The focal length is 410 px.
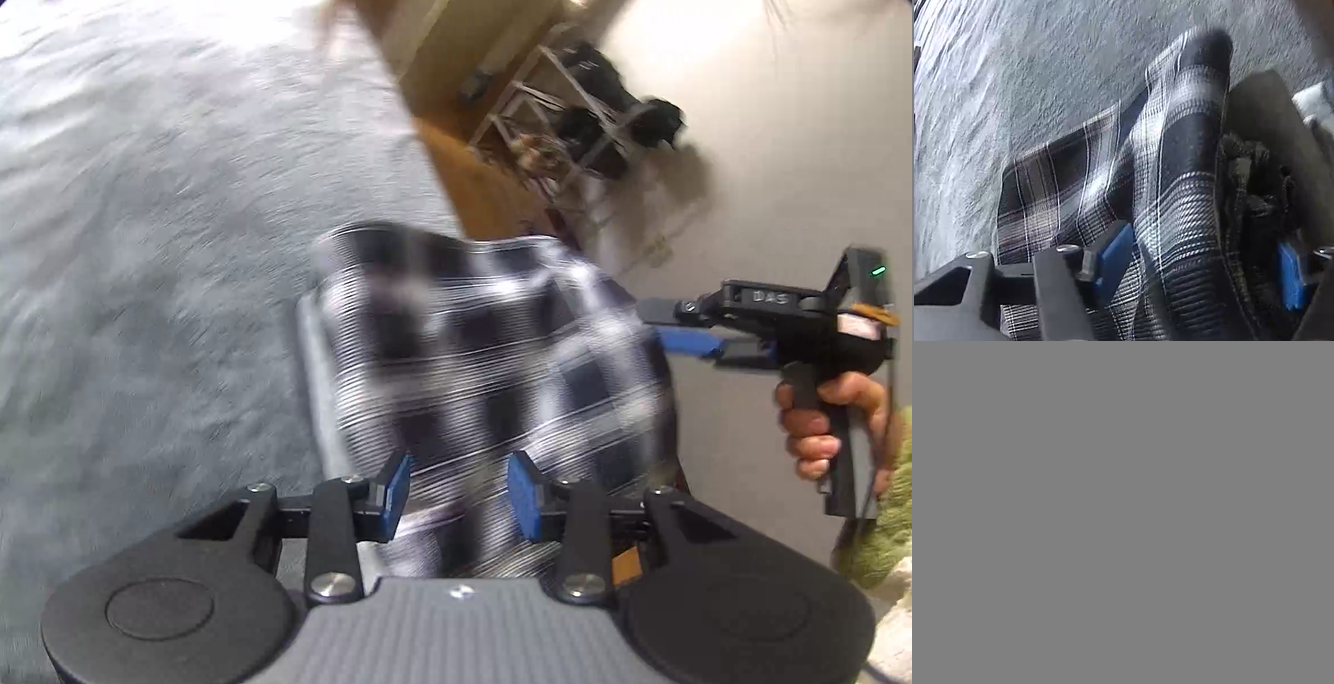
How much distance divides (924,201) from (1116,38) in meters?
0.691

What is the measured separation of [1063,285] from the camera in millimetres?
81

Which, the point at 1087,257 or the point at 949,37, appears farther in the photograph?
the point at 949,37

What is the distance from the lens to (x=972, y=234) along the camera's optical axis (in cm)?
64.3

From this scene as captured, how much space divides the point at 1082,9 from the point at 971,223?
0.384m

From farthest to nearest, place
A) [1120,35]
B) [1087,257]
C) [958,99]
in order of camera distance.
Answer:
[958,99] → [1120,35] → [1087,257]

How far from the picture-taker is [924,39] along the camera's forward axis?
4.047 ft

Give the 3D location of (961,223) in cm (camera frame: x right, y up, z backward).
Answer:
(-29.1, -9.5, -68.6)

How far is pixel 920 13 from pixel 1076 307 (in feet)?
5.745

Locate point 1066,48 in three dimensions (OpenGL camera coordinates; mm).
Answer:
(-77, 155, -510)

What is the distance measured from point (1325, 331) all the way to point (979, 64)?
777 millimetres

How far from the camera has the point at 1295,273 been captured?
84 millimetres

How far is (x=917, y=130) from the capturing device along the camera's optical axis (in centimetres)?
102.4

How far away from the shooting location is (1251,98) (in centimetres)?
15.6

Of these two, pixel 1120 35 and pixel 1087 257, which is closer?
pixel 1087 257

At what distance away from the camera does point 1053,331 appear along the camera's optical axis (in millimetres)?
69

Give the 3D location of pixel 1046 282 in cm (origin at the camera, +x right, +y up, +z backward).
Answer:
(-1.6, -2.3, -8.2)

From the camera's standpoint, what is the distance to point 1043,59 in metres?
0.545

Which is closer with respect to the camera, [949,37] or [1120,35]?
[1120,35]

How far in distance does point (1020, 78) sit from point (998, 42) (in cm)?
14.7

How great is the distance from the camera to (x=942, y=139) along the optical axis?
84.1 centimetres

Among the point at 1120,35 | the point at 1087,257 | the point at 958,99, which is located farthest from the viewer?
the point at 958,99

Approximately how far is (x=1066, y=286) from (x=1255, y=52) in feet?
0.957
